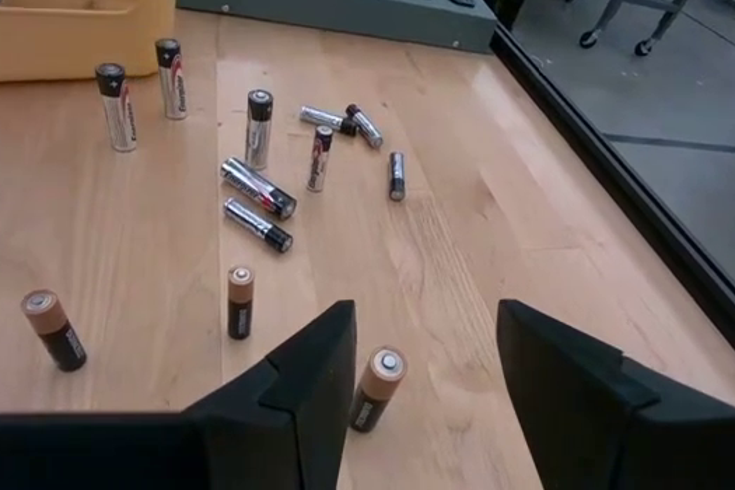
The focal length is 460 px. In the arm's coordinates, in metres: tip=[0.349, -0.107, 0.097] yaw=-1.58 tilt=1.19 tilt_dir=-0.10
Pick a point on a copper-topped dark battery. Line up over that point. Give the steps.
Copper-topped dark battery: pixel (41, 307)
Spot straight below the gripper: (351, 475)
Offset right in the image ≈ -0.115 m
Offset up in the image ≈ 0.028 m
Image right, in the arm's axes = (cos(yaw), sin(yaw)) = (cos(-1.58), sin(-1.58)) = (-0.009, -1.000)
Image up, in the arm's axes = (-sin(yaw), cos(yaw)) = (1.000, -0.009)
Move = offset right * image right + offset up * image up = -0.115 * (-0.009, -1.000) + 0.028 * (1.000, -0.009) = (0.029, 0.115) m
Target = tip + move = (0.349, -0.107) + (0.029, 0.115) = (0.378, 0.008) m
Distance to move = sqrt(0.029^2 + 0.115^2) = 0.119 m
Lined up already (within 0.02 m)? 0.119 >= 0.02, so no
